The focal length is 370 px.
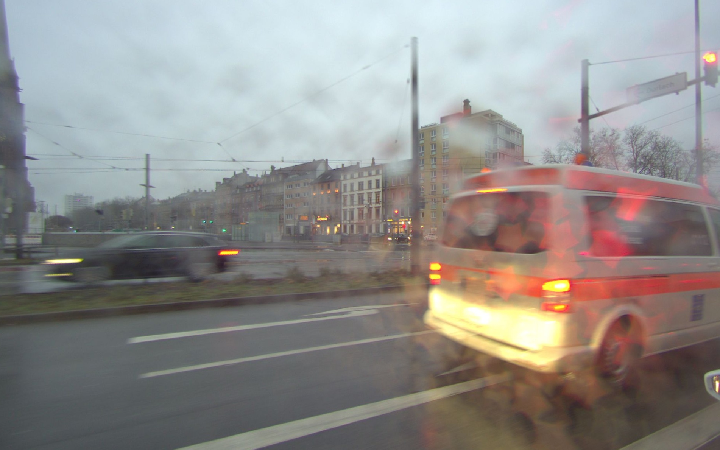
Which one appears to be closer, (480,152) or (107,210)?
(107,210)

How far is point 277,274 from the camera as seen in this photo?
430 inches

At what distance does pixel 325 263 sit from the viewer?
1162 centimetres

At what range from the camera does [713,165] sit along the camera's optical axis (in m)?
10.9

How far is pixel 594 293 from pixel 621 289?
27cm

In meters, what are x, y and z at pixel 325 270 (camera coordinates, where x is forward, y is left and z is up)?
(10.05, 0.92, -1.19)

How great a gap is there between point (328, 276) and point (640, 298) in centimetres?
740

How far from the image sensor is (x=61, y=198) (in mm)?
26041

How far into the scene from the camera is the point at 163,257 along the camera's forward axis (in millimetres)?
10412

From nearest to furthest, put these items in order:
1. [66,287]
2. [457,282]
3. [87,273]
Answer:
[457,282] → [66,287] → [87,273]

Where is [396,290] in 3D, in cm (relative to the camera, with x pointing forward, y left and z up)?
(847, -83, -143)

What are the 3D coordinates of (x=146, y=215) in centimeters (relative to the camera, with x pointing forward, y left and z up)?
(2906, 1663, 70)

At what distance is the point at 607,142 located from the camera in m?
12.6

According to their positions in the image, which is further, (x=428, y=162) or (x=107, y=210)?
(x=428, y=162)

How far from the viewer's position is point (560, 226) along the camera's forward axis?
11.0 feet

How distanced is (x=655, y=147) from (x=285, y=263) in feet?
38.8

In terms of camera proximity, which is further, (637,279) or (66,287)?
(66,287)

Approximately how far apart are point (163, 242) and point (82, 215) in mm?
21688

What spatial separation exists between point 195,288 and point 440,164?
71651 mm

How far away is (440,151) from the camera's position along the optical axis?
2973 inches

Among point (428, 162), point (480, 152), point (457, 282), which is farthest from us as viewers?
point (428, 162)

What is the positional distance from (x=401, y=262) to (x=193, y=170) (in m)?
48.4

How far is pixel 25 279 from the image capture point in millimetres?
10224
